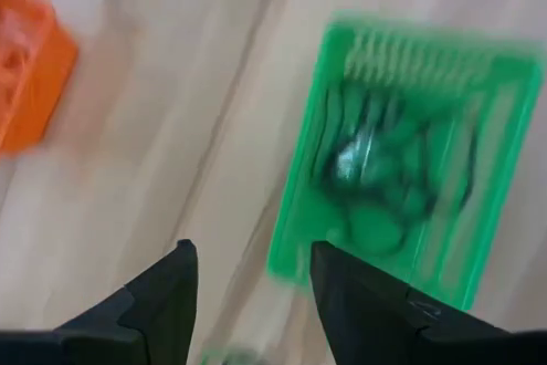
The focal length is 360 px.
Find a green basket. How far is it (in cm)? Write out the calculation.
Position in the image: (464, 74)
Opposite edges: (299, 135), (507, 187)
Apparent size = √((507 - 299)² + (187 - 135)²) = 214 px
Physical size ≈ 11.3 cm
Distance = focal length · physical size / apparent size = 360 · 11.3 / 214 = 19.0 cm
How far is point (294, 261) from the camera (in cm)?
23.3
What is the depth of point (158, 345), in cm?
6.5
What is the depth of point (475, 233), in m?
0.196
